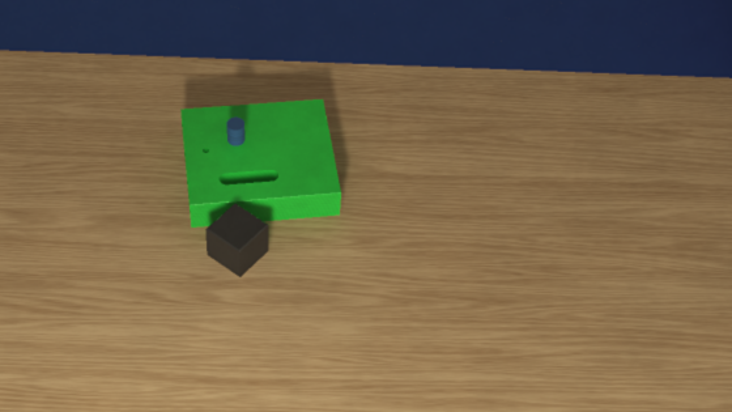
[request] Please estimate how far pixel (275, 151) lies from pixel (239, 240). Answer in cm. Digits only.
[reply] 11.2
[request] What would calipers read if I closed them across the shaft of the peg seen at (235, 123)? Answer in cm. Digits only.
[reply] 1.6
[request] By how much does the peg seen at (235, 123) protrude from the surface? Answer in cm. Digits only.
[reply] 2.1
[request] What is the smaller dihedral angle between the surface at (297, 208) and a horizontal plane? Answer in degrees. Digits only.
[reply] 90
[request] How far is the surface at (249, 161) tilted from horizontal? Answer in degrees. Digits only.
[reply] 0
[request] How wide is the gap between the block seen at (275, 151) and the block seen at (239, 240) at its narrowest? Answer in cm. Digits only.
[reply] 0.6
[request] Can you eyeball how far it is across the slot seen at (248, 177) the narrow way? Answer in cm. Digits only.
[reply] 1.4
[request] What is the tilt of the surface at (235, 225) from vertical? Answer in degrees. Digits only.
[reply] 90
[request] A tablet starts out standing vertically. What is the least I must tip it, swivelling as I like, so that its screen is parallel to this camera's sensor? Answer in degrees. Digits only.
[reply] 50
